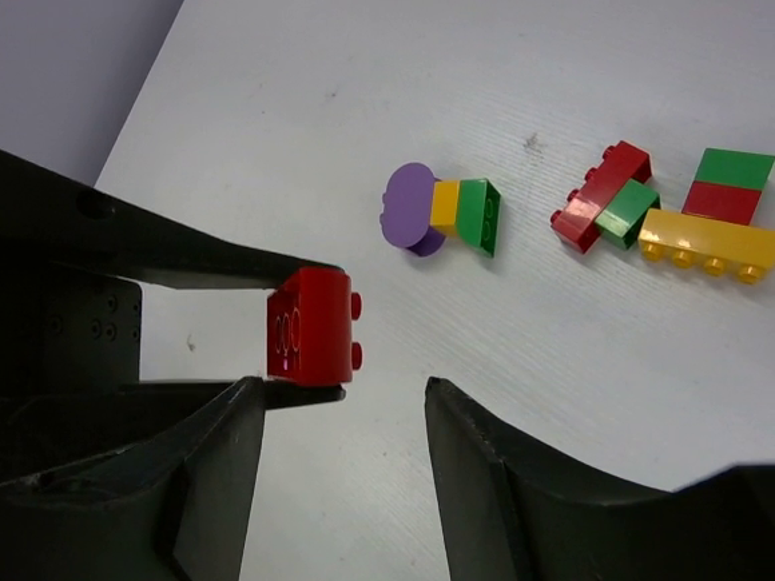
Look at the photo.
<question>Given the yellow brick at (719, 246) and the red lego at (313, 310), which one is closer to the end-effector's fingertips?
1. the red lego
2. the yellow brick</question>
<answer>1</answer>
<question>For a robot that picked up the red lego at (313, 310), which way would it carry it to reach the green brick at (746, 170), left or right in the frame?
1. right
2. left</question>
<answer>1</answer>
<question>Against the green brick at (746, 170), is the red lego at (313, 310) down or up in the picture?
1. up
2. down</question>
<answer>2</answer>
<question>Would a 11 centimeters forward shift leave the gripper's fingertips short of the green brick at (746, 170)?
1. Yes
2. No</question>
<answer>1</answer>
